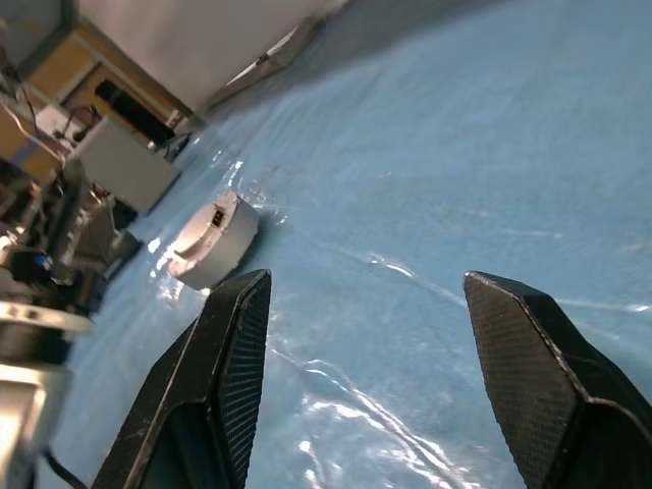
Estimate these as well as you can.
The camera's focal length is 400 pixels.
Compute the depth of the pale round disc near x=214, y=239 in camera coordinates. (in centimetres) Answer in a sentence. The camera is separated from the pale round disc near x=214, y=239 by 32.7 cm.
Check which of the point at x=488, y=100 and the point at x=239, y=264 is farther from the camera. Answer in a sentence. Ranking the point at x=488, y=100 and the point at x=239, y=264 by depth, the farther comes out as the point at x=239, y=264.
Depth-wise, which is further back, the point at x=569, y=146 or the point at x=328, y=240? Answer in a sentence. Between the point at x=569, y=146 and the point at x=328, y=240, the object deeper in the scene is the point at x=328, y=240.
